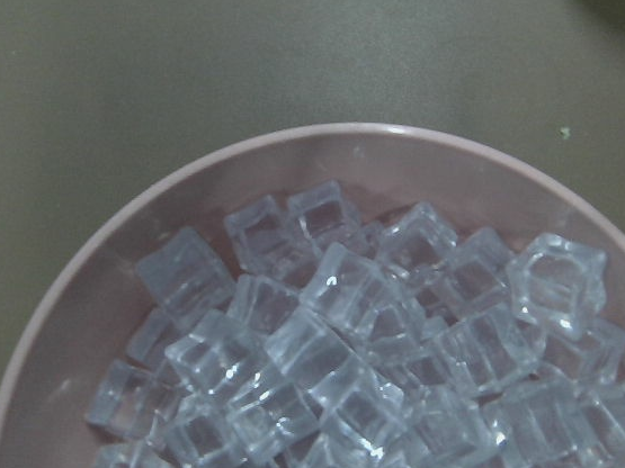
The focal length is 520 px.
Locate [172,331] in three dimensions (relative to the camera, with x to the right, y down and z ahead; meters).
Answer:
(-0.050, 0.035, 0.184)

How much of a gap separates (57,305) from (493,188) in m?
0.136

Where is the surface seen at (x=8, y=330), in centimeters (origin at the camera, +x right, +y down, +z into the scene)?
(-14.1, 4.5, 23.6)

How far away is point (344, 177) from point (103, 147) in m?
0.139

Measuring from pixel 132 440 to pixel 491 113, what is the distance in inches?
8.69

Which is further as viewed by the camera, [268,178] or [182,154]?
[182,154]

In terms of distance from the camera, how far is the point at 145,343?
0.610ft

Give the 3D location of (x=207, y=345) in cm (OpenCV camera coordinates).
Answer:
(-3.6, 3.8, 17.6)

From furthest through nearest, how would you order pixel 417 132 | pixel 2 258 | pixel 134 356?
pixel 2 258
pixel 134 356
pixel 417 132

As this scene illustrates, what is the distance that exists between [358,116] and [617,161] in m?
0.130

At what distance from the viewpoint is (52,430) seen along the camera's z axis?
0.155 metres

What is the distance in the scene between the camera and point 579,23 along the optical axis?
279 millimetres

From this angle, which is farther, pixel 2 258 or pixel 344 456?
pixel 2 258

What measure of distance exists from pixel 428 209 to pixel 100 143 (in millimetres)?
166

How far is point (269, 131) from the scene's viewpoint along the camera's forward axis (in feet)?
0.856

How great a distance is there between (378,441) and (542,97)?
19.4 centimetres

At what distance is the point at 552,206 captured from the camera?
160 millimetres

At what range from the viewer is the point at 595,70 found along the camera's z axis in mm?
274

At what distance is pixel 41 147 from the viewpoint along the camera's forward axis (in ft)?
0.836

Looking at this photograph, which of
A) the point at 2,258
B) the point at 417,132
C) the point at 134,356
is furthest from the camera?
the point at 2,258

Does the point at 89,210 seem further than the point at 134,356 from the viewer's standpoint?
Yes

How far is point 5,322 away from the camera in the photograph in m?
0.237

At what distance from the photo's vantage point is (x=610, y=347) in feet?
0.537
